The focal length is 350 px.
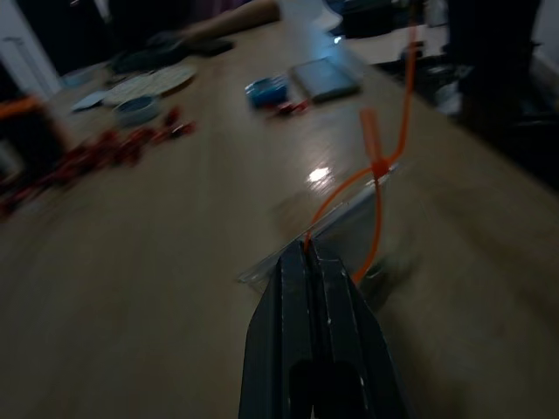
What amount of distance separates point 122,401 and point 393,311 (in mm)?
160

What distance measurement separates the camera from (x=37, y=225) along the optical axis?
37.8 cm

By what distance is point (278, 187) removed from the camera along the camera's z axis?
12.92 inches

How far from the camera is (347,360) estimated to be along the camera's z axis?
65 mm

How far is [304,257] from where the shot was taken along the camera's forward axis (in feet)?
0.315

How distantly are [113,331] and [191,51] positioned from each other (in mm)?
836

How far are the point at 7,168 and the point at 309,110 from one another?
43.4 cm

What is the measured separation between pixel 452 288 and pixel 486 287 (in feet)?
0.059

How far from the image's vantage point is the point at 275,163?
0.366 meters

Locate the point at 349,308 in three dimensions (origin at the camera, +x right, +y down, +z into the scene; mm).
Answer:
(15, 21, 76)

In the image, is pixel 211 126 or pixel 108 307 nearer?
pixel 108 307

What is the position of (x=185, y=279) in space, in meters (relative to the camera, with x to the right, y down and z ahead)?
(-0.070, 0.051, 0.259)

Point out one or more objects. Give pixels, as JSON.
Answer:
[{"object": "thin orange cord", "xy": [378, 166]}]

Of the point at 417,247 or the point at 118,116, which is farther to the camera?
the point at 118,116

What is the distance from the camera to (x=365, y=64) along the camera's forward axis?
54.5 cm

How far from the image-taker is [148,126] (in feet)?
1.791

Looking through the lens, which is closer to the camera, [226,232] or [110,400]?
[110,400]

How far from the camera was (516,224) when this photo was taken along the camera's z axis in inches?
9.08
